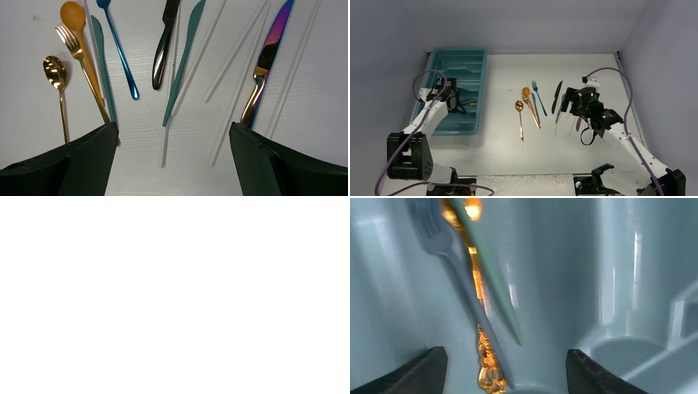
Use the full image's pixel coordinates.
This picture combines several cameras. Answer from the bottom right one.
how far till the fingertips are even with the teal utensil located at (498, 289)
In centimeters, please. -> 7.9
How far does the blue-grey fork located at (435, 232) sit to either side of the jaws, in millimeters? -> 46 to the left
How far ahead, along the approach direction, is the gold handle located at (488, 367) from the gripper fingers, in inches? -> 1.9
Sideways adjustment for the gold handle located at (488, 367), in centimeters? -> 1.8 to the left
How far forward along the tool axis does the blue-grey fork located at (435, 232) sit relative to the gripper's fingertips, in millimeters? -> 85
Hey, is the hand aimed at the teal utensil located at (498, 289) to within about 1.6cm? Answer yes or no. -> No.
